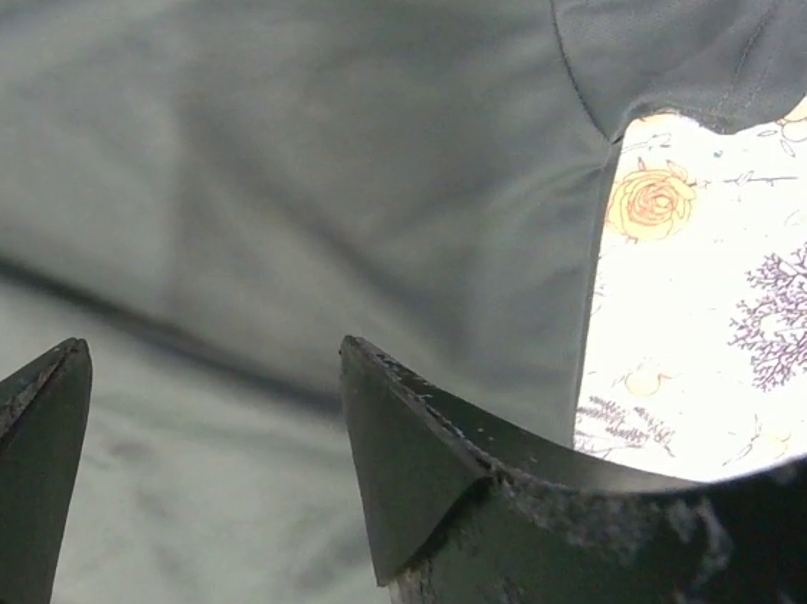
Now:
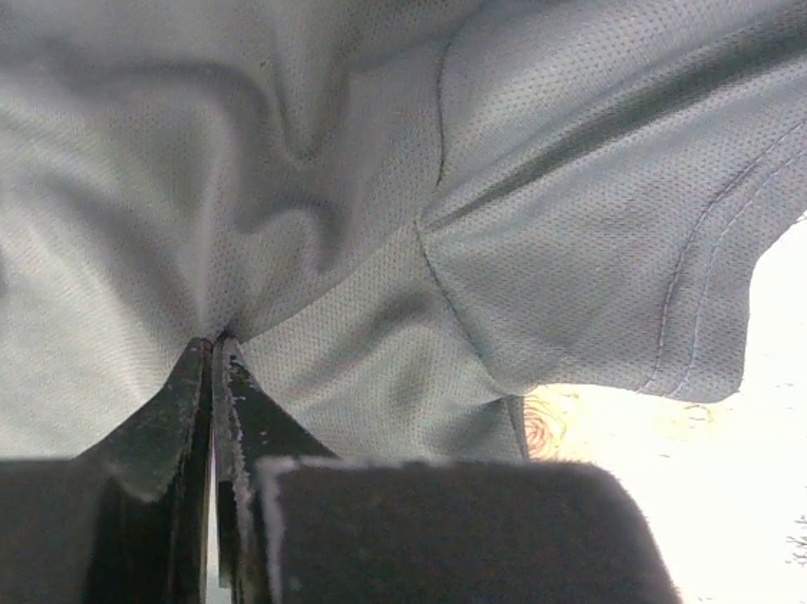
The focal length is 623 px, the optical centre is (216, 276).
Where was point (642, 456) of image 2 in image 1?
[617, 239]
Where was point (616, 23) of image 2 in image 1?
out of view
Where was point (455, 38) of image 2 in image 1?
out of view
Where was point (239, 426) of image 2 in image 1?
on the gripper
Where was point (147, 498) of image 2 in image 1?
on the gripper
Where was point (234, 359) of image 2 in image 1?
on the gripper
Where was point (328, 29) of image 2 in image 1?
out of view
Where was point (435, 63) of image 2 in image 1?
out of view
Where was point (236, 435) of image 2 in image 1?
on the gripper
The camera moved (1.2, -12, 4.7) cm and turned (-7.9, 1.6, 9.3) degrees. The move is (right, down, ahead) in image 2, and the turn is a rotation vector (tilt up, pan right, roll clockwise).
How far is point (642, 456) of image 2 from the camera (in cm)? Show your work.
Same point in image 1: (617, 239)
Lens distortion: small
Corrected for the turn = (617, 239) rotated by (7.9, -1.6, -9.3) degrees = (584, 89)
Shift in y = 89 − 456 = -367 px
Pixels from centre = 89 − 276 = -187 px
Depth = (focal length × move down − pixels from centre × move ahead) ÷ shift = (623 × (-12) − (-187) × 4.7) ÷ (-367) = (-7476 − (-878.9)) ÷ (-367) = -6597.1 ÷ (-367) = 18.0 cm
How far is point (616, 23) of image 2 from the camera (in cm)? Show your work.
Same point in image 1: out of view, so can't triangulate
Depth by eye ≈ 13.2 cm
